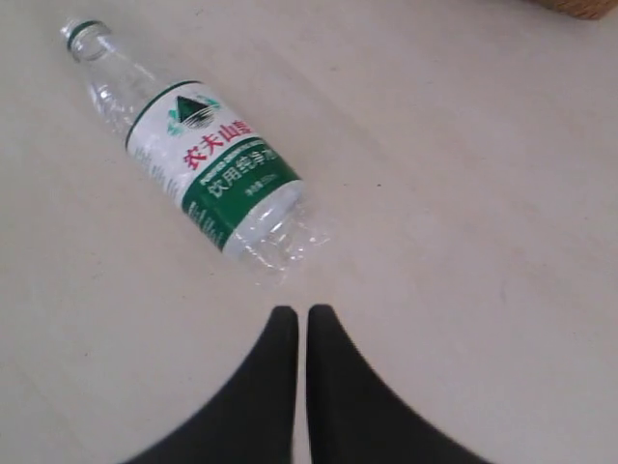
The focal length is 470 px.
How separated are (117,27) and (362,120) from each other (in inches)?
7.74

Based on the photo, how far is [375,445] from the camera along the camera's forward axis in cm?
6.3

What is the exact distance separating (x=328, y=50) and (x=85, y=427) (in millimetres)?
294

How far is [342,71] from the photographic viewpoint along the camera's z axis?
12.97 inches

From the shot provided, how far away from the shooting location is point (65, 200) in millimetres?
335

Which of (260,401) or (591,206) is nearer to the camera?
(260,401)

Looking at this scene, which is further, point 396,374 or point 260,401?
point 396,374

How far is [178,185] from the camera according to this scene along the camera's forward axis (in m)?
0.271

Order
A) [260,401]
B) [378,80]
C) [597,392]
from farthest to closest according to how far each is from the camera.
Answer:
[378,80] → [597,392] → [260,401]

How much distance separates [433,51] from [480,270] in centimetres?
14.9

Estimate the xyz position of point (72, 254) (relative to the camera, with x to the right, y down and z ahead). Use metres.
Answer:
(-0.160, 0.030, 0.327)

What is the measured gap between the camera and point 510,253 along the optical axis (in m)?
0.293

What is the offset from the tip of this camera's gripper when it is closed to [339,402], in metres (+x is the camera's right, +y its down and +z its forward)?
(0.006, -0.002, -0.045)

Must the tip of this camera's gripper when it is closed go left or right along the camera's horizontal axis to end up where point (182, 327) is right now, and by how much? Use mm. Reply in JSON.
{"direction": "left", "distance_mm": 80}

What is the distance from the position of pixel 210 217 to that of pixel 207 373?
4.15 inches

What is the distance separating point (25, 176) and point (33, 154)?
0.055ft

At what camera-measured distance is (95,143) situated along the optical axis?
13.42 inches

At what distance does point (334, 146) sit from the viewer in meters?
0.320

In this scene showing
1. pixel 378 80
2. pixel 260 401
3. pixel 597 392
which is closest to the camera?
pixel 260 401

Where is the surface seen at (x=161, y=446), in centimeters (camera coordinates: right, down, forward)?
(-1.9, 3.0, 6.2)

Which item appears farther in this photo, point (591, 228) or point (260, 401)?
point (591, 228)

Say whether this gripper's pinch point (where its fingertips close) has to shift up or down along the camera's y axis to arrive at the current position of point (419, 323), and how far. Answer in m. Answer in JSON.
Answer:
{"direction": "down", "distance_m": 0.037}

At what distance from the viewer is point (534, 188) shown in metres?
0.299

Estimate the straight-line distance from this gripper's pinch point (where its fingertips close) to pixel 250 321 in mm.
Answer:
191

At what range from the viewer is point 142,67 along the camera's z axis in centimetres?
32.8

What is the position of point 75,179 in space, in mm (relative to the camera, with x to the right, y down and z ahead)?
(-163, -22, 337)

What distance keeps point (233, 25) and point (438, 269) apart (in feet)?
0.731
